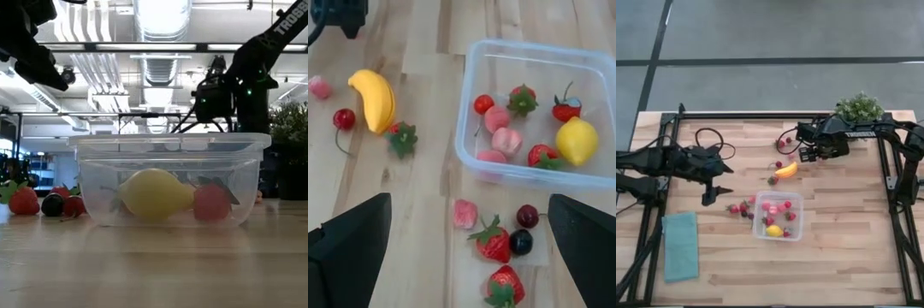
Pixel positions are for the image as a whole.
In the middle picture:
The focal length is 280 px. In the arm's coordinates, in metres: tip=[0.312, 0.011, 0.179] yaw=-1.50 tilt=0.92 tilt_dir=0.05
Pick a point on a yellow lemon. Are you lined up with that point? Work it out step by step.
Yellow lemon: pixel (576, 139)
Where the gripper would land, going straight down: (452, 281)
Error right in the picture ~ 0.131 m
Error up in the picture ~ 0.130 m
Picture right, in the arm's axes = (cos(yaw), sin(yaw)) = (cos(-1.50), sin(-1.50)) = (0.071, -0.997)
Picture up, in the arm's axes = (-sin(yaw), cos(yaw)) = (0.997, 0.071)
Move = error right * picture right + error up * picture up = 0.131 * (0.071, -0.997) + 0.130 * (0.997, 0.071) = (0.139, -0.121) m
Goal = tip + move = (0.312, 0.011) + (0.139, -0.121) = (0.451, -0.110) m
Distance to move = sqrt(0.139**2 + (-0.121)**2) = 0.184 m
Lined up (within 0.02 m)? 0.184 >= 0.02, so no
